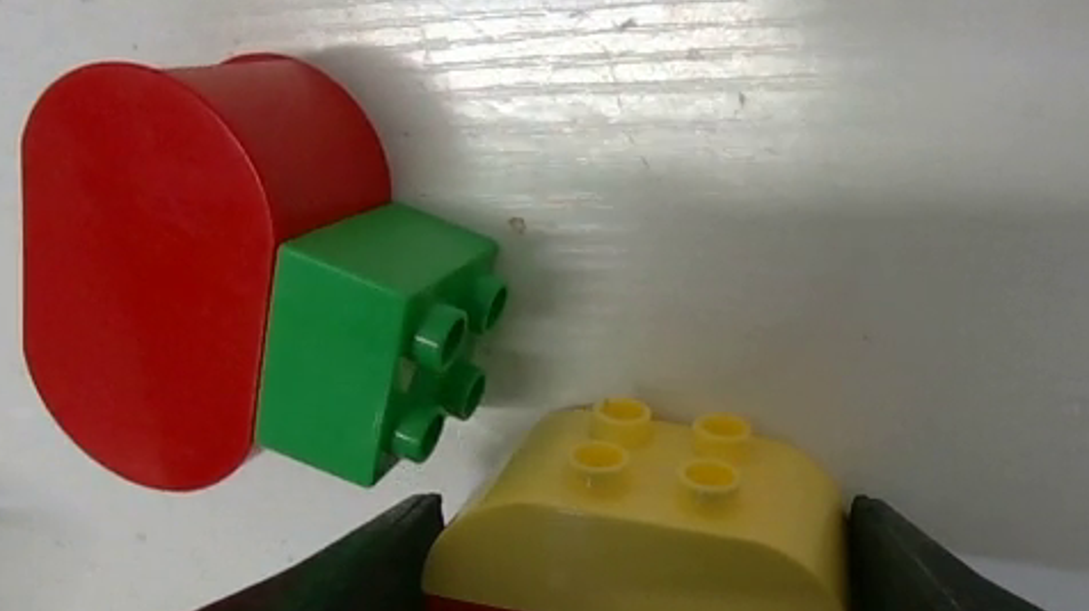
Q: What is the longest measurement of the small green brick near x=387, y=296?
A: 4.2 cm
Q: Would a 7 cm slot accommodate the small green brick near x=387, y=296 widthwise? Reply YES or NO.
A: YES
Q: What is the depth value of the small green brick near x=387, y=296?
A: 11.4 cm
